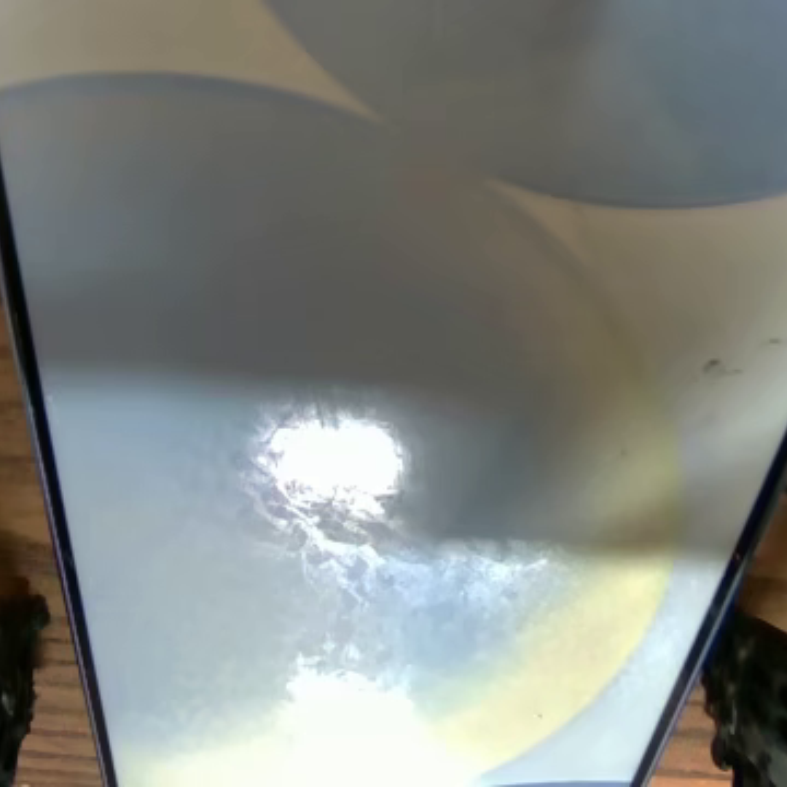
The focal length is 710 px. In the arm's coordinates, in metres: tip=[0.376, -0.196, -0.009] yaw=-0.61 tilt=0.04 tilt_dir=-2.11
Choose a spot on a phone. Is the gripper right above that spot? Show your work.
Phone: at (442, 252)
Where the gripper would land: (371, 646)
Offset right in the image ≈ 0.007 m
Offset up in the image ≈ 0.057 m
Image right, in the arm's axes = (cos(yaw), sin(yaw)) = (cos(-0.61), sin(-0.61)) = (0.820, -0.573)
Image up, in the arm's axes = (-sin(yaw), cos(yaw)) = (0.573, 0.820)
Move = offset right × image right + offset up × image up = 0.007 × (0.820, -0.573) + 0.057 × (0.573, 0.820) = (0.038, 0.043) m
Goal = tip + move = (0.376, -0.196) + (0.038, 0.043) = (0.414, -0.153) m
Length of the move = √(0.038² + 0.043²) = 0.057 m
Lined up (within 0.02 m)? 0.057 ≥ 0.02, so no
